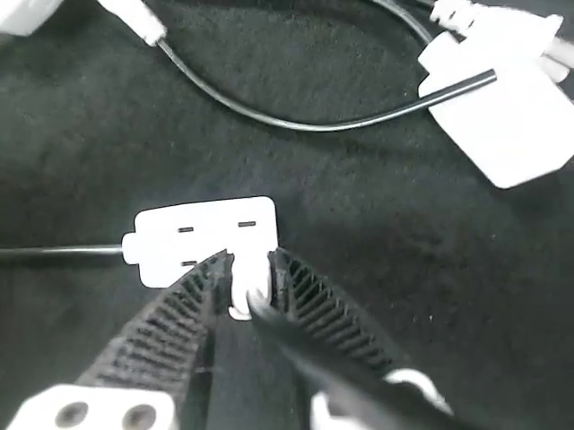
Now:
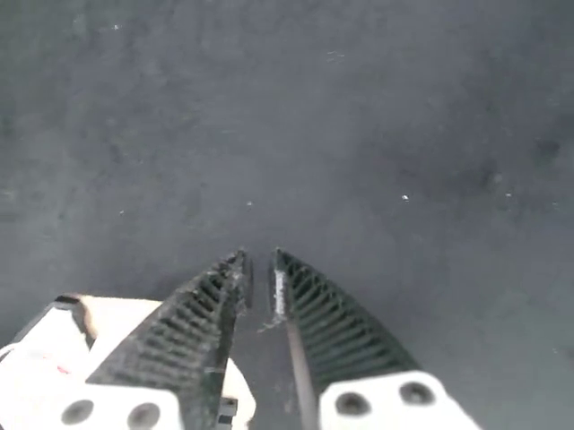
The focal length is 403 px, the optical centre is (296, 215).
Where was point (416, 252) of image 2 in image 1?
out of view
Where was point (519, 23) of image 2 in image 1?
out of view
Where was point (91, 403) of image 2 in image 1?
on the gripper
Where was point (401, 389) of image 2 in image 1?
on the gripper
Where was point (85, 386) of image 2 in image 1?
on the gripper
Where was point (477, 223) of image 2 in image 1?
out of view
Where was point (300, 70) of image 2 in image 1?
out of view
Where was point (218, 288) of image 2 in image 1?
on the gripper
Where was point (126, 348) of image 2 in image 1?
on the gripper
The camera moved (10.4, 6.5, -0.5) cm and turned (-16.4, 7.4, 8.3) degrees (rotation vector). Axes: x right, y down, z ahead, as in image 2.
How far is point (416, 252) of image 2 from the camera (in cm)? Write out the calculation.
Same point in image 1: out of view, so can't triangulate
Depth by eye ≈ 21.9 cm
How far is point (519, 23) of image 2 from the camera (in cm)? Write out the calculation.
Same point in image 1: out of view, so can't triangulate
Depth by eye ≈ 18.6 cm
